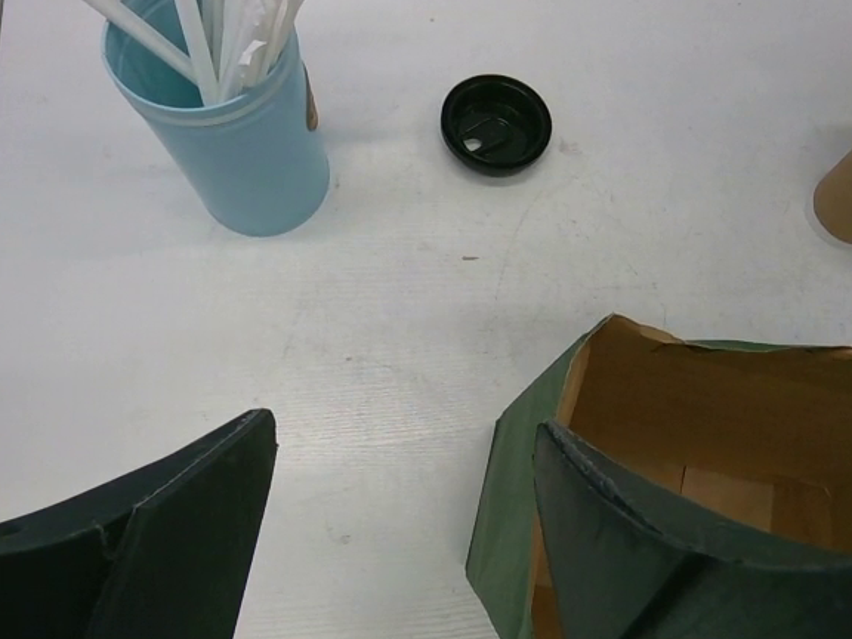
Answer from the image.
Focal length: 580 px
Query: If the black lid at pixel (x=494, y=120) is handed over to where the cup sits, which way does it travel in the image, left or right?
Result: left
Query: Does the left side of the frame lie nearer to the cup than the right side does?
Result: yes
